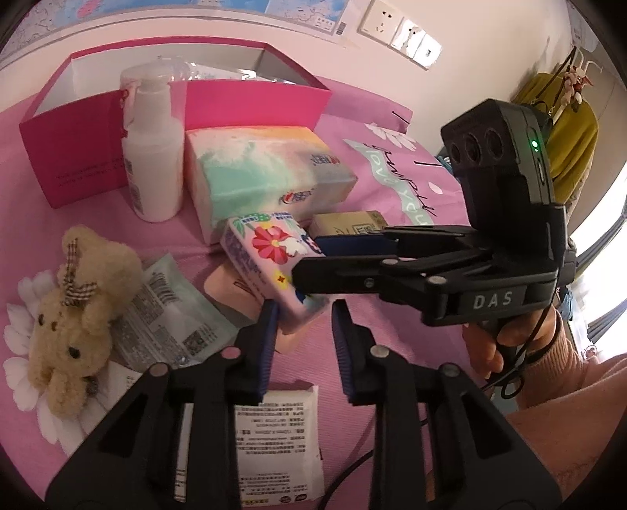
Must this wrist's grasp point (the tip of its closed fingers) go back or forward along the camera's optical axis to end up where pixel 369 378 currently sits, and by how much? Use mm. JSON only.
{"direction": "back", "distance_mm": 62}

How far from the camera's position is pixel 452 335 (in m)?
0.199

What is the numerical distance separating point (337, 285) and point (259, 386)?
6.1 cm

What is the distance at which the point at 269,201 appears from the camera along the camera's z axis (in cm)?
15.8

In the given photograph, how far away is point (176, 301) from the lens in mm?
127

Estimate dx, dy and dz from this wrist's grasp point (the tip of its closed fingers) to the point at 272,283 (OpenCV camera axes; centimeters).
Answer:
(-1.5, -1.6, -1.0)

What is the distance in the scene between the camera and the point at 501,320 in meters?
0.113

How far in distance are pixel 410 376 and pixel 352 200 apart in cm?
21.6

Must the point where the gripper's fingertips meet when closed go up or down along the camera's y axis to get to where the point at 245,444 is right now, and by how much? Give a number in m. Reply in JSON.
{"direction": "down", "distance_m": 0.068}

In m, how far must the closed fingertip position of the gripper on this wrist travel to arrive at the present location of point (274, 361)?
0.041

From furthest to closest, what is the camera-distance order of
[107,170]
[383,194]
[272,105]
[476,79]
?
[476,79] → [383,194] → [272,105] → [107,170]

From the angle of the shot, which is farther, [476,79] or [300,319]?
[476,79]

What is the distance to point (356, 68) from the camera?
0.381m

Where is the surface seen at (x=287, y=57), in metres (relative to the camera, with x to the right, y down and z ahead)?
(-0.021, -0.240, 0.237)

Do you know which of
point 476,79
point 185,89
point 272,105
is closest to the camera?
point 185,89

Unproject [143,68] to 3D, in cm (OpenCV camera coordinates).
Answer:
(-9.0, -10.0, 8.4)

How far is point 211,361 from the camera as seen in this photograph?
7.1cm

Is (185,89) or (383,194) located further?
(383,194)

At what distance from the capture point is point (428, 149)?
73.0 centimetres

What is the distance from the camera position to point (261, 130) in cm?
18.0

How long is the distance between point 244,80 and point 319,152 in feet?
0.285

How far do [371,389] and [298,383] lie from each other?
83 millimetres

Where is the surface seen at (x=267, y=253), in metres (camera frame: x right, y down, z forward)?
(-0.020, 0.004, 0.131)

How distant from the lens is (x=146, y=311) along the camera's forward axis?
0.376ft

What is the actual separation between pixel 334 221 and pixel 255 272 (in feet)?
0.296

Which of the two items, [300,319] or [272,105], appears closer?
[300,319]

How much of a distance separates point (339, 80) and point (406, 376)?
50.1 centimetres
